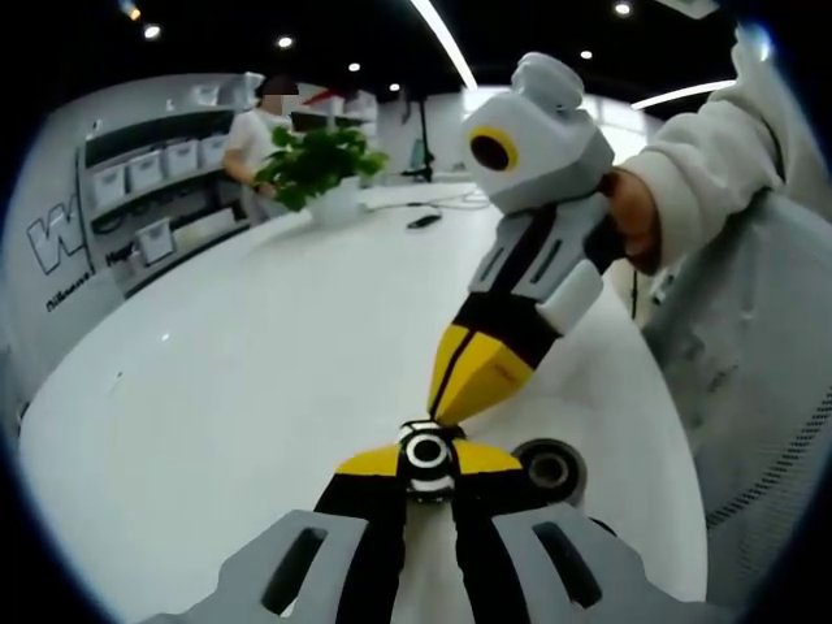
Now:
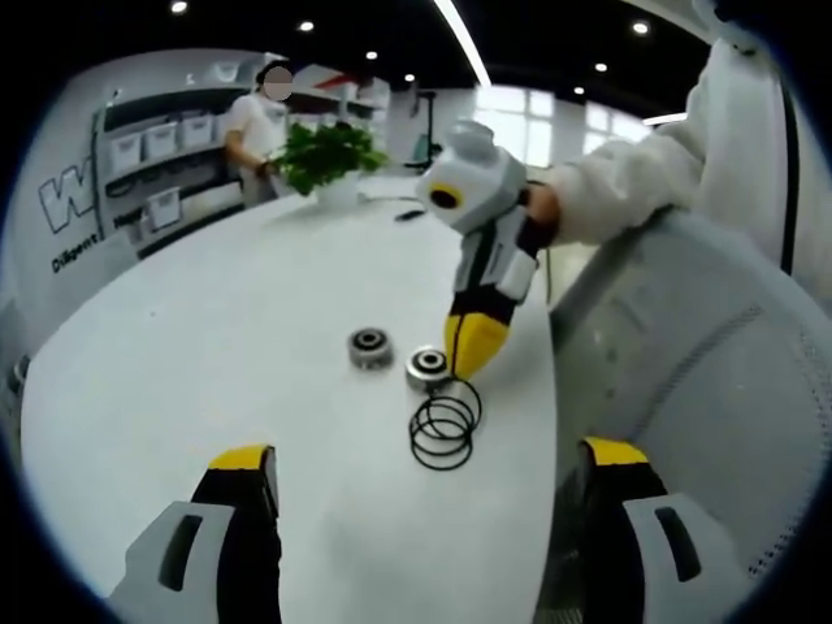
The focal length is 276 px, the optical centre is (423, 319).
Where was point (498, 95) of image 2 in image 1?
[486, 96]
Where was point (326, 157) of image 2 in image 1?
[318, 164]
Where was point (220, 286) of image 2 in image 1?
[194, 334]
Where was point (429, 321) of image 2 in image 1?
hidden
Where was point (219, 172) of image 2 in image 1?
[210, 199]
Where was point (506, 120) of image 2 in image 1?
hidden
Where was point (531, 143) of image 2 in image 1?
hidden
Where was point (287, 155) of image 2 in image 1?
[272, 165]
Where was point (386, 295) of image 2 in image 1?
[425, 336]
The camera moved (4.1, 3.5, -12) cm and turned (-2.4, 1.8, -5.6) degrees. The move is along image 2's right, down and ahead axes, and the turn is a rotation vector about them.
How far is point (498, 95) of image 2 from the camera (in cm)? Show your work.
Same point in image 1: (486, 96)
Lens distortion: too large to triangulate
Depth by eye ≈ 365.7 cm
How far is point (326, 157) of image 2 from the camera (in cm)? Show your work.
Same point in image 1: (318, 164)
Lens distortion: too large to triangulate
Depth by eye ≈ 66.5 cm
